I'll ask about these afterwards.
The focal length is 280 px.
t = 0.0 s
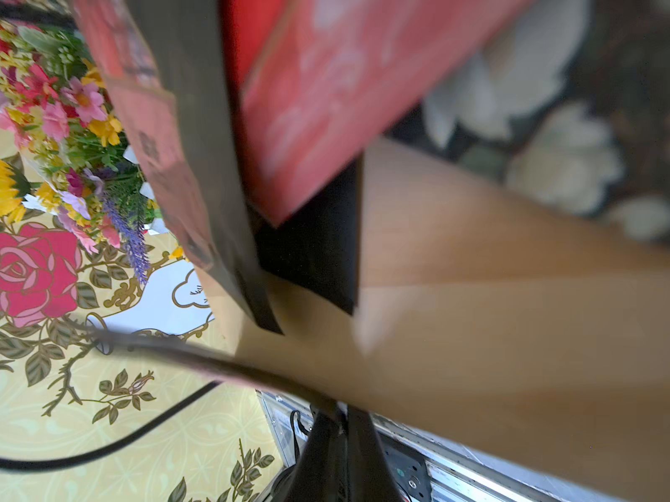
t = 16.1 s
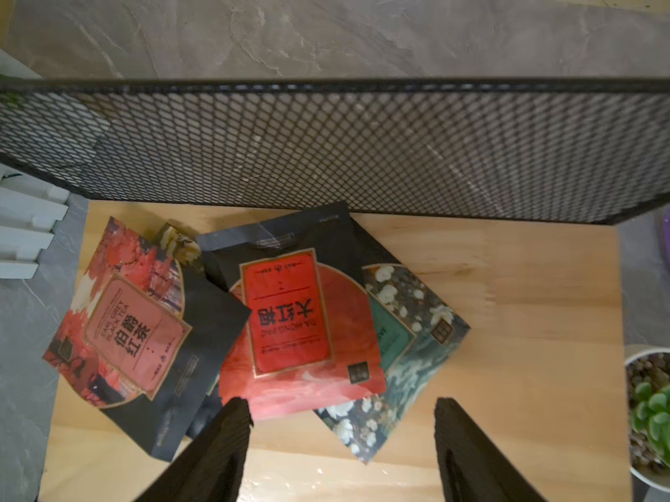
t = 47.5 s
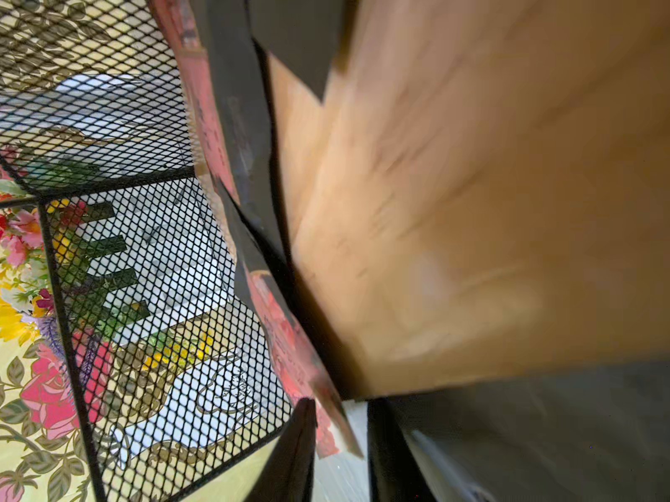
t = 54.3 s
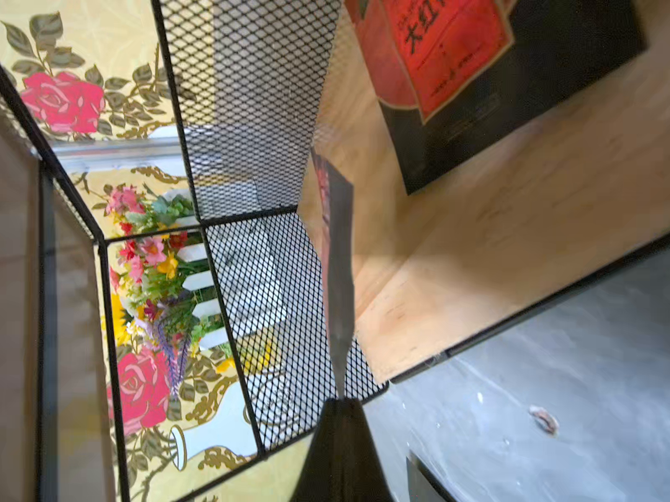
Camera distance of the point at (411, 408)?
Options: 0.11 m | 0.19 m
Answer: 0.19 m
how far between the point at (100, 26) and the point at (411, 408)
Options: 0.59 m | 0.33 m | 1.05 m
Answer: 0.59 m
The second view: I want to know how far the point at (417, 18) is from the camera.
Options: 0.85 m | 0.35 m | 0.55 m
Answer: 0.35 m
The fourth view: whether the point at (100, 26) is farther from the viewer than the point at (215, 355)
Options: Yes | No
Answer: No
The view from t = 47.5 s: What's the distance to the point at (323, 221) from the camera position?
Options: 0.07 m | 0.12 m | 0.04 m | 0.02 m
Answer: 0.07 m
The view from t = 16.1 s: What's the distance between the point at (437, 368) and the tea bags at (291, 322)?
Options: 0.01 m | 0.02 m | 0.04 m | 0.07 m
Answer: 0.07 m
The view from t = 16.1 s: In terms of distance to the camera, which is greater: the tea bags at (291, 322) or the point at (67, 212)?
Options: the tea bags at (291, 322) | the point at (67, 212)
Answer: the point at (67, 212)
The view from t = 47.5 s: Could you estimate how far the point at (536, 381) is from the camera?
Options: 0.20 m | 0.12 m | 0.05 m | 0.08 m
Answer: 0.05 m
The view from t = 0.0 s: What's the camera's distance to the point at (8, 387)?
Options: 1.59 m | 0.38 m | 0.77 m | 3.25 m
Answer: 0.38 m
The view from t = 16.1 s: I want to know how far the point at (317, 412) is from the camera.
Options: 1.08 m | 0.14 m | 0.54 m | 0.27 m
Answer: 0.14 m
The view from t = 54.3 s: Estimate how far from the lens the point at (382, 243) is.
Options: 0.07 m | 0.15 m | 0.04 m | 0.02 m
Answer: 0.15 m
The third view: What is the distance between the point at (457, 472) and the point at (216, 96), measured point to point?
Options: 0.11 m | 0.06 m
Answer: 0.11 m
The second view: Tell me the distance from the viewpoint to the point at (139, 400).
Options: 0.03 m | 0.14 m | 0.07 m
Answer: 0.14 m
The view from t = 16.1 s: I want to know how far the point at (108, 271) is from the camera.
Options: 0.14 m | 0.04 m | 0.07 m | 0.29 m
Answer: 0.14 m
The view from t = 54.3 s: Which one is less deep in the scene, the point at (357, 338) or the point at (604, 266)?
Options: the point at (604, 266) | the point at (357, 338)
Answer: the point at (604, 266)
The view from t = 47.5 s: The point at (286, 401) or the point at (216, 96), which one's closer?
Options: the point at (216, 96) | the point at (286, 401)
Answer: the point at (216, 96)
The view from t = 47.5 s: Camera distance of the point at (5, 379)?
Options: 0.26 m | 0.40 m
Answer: 0.40 m
